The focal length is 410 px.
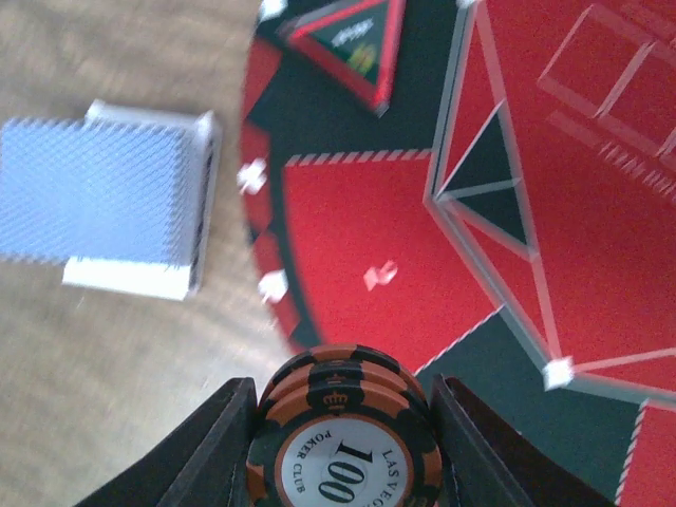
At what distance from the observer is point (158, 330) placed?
0.739ft

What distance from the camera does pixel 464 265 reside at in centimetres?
21.5

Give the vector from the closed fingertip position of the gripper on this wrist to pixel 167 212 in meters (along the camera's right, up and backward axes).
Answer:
(-0.077, 0.053, -0.088)

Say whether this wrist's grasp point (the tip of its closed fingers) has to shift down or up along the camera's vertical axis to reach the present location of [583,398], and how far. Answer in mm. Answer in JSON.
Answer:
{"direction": "down", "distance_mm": 41}

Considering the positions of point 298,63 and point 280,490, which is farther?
point 298,63

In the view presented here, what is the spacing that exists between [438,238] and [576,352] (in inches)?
3.63

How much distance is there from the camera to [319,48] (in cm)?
21.7

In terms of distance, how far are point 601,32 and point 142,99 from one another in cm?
24.8

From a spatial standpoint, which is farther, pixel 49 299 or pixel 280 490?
pixel 49 299

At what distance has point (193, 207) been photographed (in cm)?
19.9

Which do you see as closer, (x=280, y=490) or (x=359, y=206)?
(x=280, y=490)

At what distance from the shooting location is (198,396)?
0.735ft

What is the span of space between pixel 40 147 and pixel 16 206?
29 mm

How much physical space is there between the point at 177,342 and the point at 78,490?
10.1 cm

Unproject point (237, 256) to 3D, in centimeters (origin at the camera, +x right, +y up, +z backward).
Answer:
(-5.3, -0.1, -22.3)

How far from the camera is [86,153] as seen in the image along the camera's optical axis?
18.5cm

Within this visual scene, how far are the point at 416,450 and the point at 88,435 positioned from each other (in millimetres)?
226

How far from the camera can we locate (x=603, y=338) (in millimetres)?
211

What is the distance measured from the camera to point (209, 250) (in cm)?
22.4

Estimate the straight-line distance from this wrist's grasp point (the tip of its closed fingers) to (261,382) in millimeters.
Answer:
138

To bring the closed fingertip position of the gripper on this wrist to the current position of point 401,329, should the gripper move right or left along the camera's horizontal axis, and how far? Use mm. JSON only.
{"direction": "right", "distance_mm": 33}

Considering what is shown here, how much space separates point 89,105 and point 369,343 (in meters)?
0.203

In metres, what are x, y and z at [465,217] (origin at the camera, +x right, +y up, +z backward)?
(0.068, 0.019, -0.215)

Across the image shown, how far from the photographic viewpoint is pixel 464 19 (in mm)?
216

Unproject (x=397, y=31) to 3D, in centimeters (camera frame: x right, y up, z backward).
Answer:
(3.2, 11.7, -21.4)
